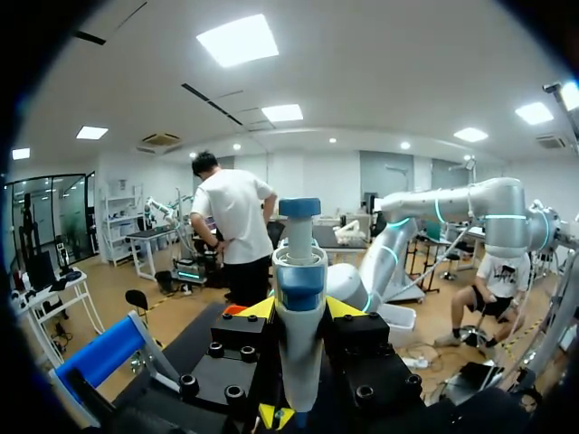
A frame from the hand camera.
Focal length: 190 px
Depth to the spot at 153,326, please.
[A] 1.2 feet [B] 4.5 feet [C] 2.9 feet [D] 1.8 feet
[B] 4.5 feet
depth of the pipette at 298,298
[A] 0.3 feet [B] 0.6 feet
[A] 0.3 feet
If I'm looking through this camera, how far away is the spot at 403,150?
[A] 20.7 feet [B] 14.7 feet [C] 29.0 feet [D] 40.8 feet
[B] 14.7 feet
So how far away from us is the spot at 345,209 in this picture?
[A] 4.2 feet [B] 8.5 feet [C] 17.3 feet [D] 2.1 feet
[C] 17.3 feet
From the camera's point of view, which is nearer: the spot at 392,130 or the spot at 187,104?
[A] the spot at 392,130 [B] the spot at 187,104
[B] the spot at 187,104
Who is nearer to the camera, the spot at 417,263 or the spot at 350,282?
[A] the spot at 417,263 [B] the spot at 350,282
[B] the spot at 350,282
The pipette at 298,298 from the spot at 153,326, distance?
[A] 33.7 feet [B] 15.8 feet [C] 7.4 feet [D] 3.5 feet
[C] 7.4 feet
